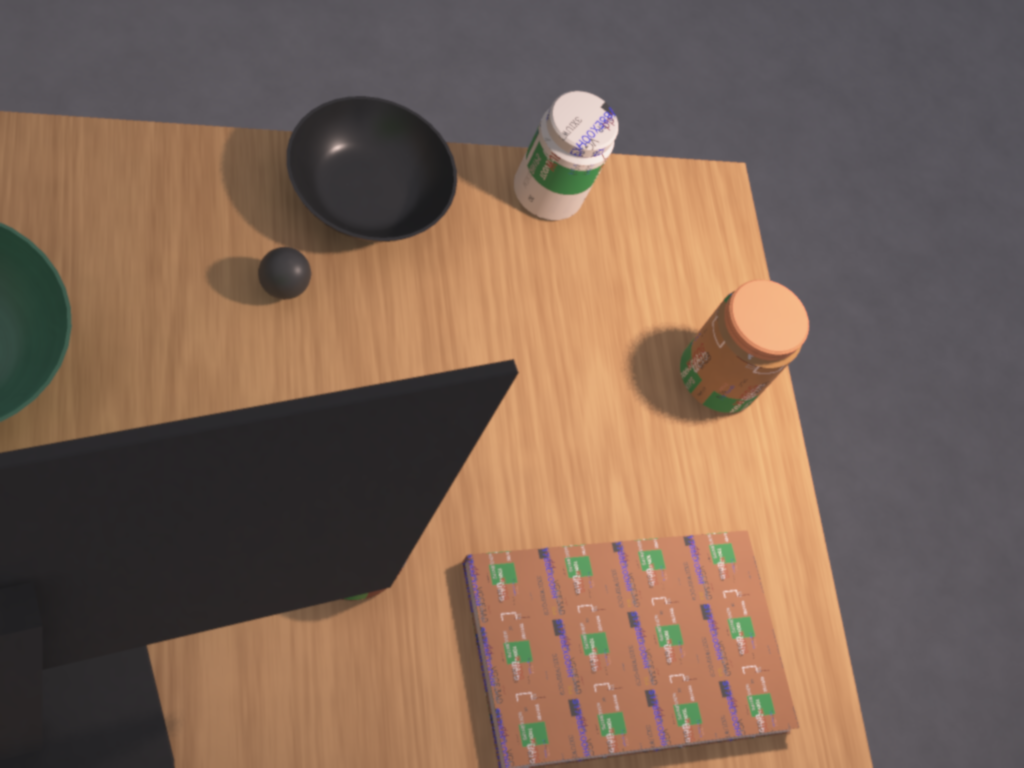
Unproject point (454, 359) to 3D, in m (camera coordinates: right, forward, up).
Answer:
(-0.048, 1.251, 0.020)

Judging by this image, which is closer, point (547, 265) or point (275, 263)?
point (275, 263)

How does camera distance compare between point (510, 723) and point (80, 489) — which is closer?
point (80, 489)

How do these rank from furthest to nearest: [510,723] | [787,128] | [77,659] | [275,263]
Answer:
1. [787,128]
2. [275,263]
3. [510,723]
4. [77,659]

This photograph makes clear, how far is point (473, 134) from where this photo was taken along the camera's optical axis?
2305 millimetres

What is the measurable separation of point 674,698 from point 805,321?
32.2 centimetres

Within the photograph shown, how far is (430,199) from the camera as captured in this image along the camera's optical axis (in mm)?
1295

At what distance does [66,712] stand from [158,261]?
37.4 cm

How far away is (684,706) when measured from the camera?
1.148 m

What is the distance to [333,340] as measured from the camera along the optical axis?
1.228 metres

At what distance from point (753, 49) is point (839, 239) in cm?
37.9

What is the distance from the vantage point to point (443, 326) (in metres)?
1.262

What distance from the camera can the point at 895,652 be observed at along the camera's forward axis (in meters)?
2.096

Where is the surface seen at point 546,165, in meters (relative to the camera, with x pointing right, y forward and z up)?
(0.029, 1.276, 0.185)

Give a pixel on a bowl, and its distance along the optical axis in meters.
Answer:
[371, 168], 1.310 meters

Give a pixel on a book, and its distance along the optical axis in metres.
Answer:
(625, 648), 1.156 metres

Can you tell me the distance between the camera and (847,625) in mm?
2095

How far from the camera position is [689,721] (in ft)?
3.751

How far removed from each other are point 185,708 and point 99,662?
0.068m
